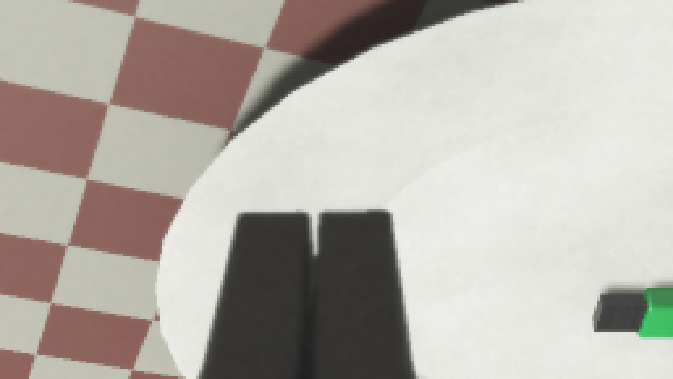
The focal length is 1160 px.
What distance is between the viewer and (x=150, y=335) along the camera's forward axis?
1.078 feet

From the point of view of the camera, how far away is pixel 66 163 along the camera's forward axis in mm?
271

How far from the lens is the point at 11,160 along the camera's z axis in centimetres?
27.0

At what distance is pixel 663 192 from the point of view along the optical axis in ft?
0.896

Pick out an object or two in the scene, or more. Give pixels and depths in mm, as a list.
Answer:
- plate [666, 168]: 266 mm
- plug [653, 312]: 300 mm
